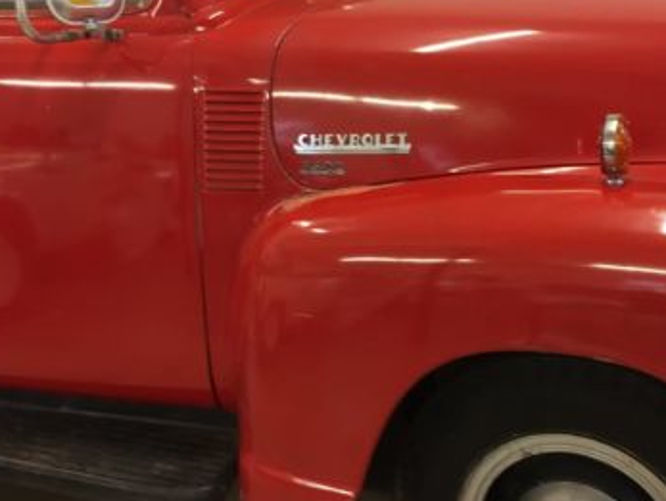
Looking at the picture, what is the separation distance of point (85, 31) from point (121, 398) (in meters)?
0.80

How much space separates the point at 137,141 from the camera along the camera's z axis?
2009 millimetres

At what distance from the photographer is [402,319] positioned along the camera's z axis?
165 centimetres

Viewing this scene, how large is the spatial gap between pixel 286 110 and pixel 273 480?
2.31ft

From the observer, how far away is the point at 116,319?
2.14 meters

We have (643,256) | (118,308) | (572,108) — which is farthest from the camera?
(118,308)

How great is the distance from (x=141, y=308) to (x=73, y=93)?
18.3 inches

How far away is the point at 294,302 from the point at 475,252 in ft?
1.13

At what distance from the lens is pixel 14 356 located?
89.9 inches

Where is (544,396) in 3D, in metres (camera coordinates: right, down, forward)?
(0.36, 0.25, 1.65)

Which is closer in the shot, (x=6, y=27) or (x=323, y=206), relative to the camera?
(x=323, y=206)

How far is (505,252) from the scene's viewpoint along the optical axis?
155 centimetres

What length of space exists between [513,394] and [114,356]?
92 cm

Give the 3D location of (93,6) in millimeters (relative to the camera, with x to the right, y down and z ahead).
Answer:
(-435, -446, 1810)

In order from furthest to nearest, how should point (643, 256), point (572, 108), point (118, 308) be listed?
point (118, 308) → point (572, 108) → point (643, 256)

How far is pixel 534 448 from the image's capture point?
171cm

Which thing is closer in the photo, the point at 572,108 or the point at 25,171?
the point at 572,108

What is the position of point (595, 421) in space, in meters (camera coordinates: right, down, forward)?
(0.45, 0.29, 1.63)

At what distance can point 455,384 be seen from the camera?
175cm

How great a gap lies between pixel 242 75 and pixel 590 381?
884 millimetres

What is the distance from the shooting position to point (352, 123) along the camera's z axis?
186 cm

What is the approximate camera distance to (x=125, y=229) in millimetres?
2061

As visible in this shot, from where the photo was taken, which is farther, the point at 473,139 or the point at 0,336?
the point at 0,336
